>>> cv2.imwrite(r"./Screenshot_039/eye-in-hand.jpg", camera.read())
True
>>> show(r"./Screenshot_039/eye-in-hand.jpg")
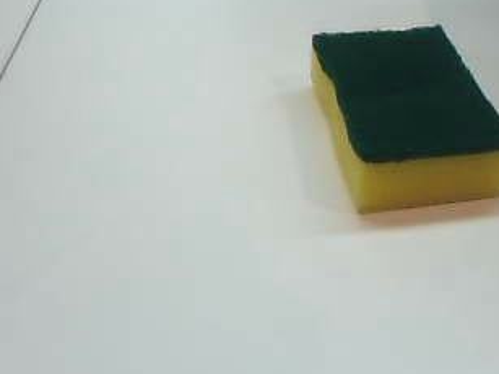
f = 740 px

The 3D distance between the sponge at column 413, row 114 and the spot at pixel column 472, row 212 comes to 5cm.
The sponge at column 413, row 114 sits 31cm from the camera.
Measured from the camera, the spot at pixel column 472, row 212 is 31cm away.
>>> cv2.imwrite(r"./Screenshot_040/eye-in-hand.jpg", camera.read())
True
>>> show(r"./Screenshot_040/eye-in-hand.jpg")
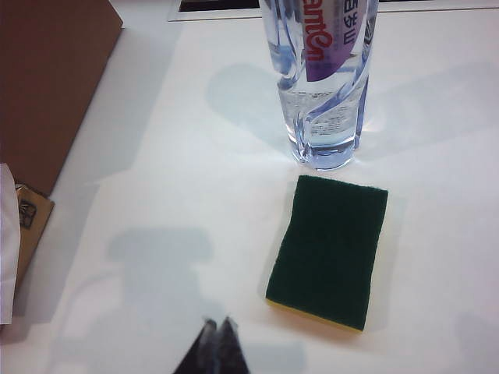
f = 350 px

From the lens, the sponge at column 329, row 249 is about 26cm away.
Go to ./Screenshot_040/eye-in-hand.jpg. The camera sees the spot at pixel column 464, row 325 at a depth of 24cm.
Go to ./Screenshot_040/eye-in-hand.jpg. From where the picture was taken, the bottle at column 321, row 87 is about 21cm away.
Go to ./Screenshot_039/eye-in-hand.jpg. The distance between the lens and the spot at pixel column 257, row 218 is 31cm.
